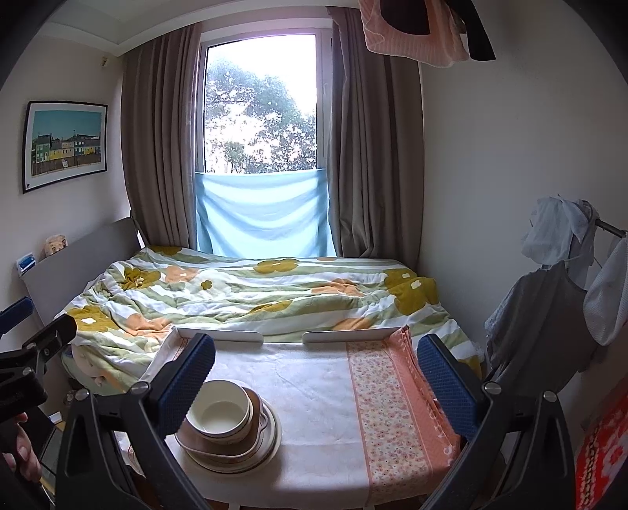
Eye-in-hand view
I need to know which is nearer the camera, the spot at 461,311 or the spot at 436,273.
A) the spot at 461,311
B) the spot at 436,273
A)
If I'm looking through this camera, how far away is the spot at 218,352?
A) 39 in
B) 23 in
B)
Between the spot at 436,273 and the spot at 461,311, how far is it?
A) 13 in
B) 6 in
C) 28 in
D) 61 in
A)
I'd like to know how much farther the spot at 411,239 is than the spot at 150,328 from where the camera is.
A) 25 in
B) 101 in
C) 63 in
D) 40 in
A)
Determine whether the spot at 284,249 is located at a distance greater than 39 in from the camera.
A) No
B) Yes
B)
Estimate, in the real 3D scene, the distance from the spot at 218,352 to the spot at 123,325.
A) 27 in
B) 42 in
A)
From where this photo was taken, how far away is the spot at 123,325?
A) 3 in
B) 15 in
C) 7 in
D) 33 in
D)
